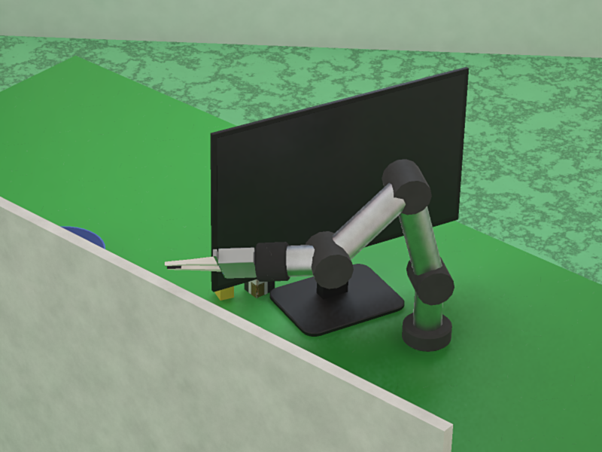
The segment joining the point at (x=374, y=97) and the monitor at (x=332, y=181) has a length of 0.6ft.
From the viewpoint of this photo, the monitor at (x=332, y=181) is 12.1ft away.
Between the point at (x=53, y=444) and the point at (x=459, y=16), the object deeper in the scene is the point at (x=459, y=16).
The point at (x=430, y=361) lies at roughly 12.1ft from the camera.
